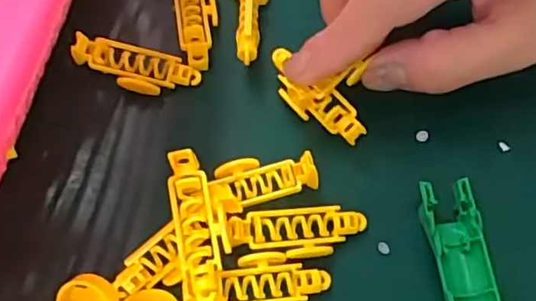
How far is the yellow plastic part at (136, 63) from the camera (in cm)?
23.6
